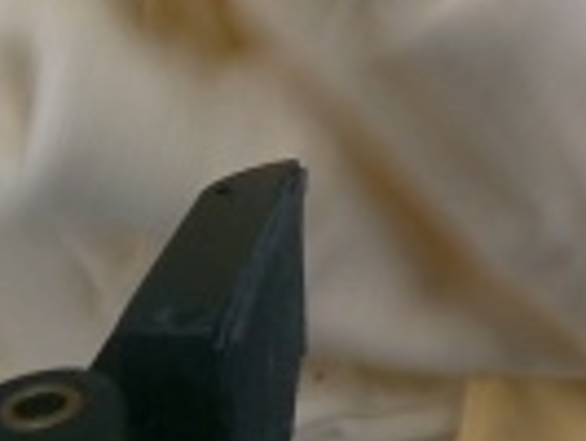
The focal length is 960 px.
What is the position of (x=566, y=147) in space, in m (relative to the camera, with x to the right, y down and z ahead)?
(0.035, -0.009, 0.118)

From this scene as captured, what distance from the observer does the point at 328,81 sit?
137mm

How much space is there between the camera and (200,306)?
0.256 feet

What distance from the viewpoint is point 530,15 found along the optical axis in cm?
10.8

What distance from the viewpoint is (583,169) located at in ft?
0.396

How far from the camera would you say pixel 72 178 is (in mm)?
141

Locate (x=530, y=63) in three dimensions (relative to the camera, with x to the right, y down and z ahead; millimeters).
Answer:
(28, -19, 111)

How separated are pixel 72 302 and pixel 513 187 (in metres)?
0.096

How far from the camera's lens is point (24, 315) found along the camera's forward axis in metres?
0.188

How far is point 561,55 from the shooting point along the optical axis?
4.41 inches

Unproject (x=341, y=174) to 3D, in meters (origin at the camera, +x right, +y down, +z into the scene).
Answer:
(0.008, -0.007, 0.144)

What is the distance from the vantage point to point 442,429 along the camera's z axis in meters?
0.158

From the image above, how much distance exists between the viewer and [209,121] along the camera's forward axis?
147 mm
